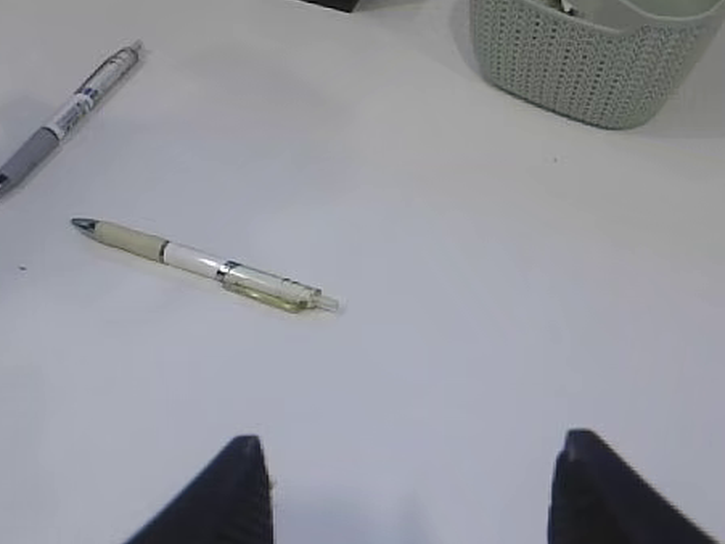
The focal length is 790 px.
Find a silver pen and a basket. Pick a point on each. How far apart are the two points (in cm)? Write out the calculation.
Silver pen: at (47, 139), depth ≈ 45.0 cm
Basket: at (590, 23), depth ≈ 43.4 cm
Difference across the image ≈ 31.0 cm
Depth difference = 45.0 − 43.4 = 1.6 cm
Distance = √(difference across the image² + depth difference²) = √(31.0² + 1.6²) = 31.0 cm
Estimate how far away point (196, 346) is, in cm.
38.5
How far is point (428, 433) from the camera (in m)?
0.366
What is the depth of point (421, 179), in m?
0.465
